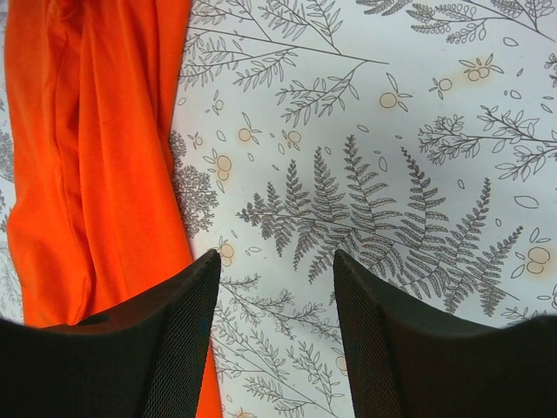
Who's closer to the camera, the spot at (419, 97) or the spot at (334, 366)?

spot at (419, 97)

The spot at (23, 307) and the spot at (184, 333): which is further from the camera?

spot at (23, 307)

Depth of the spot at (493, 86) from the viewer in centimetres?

16.0

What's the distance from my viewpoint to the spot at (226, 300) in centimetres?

24.5

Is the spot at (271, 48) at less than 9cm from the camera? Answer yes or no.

No

